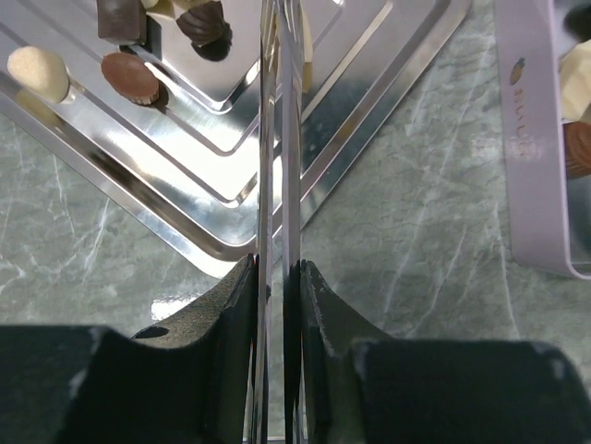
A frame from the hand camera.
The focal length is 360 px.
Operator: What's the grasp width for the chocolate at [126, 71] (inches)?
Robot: About 0.9in
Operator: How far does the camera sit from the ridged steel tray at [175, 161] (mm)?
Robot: About 240mm
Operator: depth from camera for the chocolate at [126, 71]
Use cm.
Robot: About 22.1cm
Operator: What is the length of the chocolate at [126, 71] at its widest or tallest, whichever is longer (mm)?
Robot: About 37mm
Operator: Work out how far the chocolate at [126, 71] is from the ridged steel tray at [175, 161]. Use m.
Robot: About 0.061m
